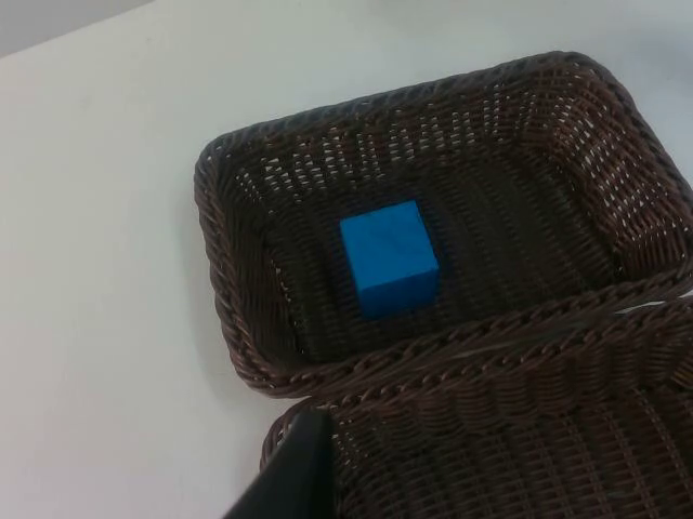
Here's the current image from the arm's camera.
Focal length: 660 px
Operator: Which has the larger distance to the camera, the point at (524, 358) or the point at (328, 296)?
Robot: the point at (328, 296)
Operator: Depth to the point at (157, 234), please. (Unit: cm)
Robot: 48.6cm
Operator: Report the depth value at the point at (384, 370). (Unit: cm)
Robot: 36.2cm
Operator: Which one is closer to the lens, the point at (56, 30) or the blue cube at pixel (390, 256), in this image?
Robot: the blue cube at pixel (390, 256)
